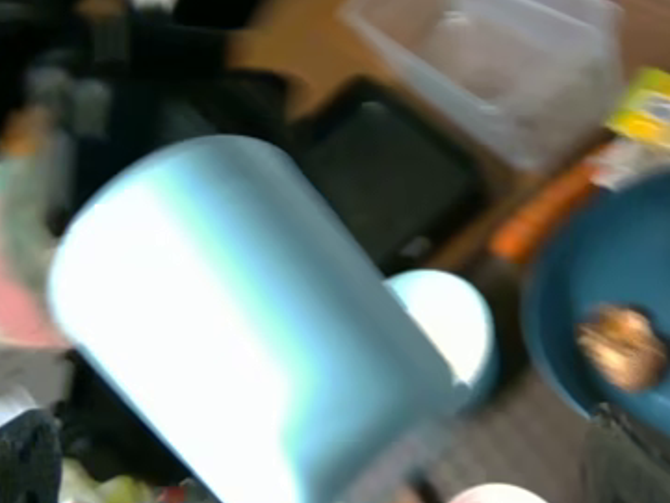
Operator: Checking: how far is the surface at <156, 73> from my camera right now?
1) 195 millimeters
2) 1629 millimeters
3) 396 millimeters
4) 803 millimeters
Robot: 1
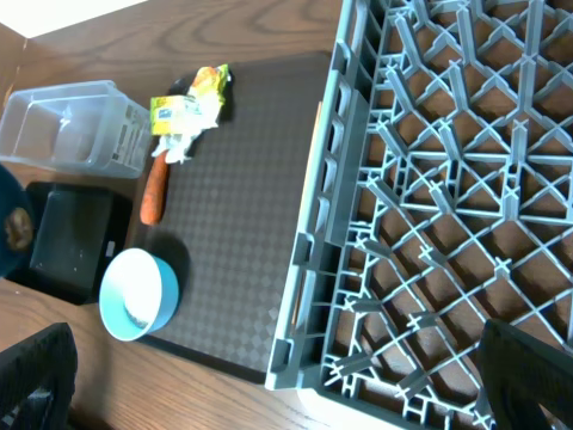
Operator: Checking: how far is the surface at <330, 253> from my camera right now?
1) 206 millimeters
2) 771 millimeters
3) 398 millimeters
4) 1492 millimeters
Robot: 3
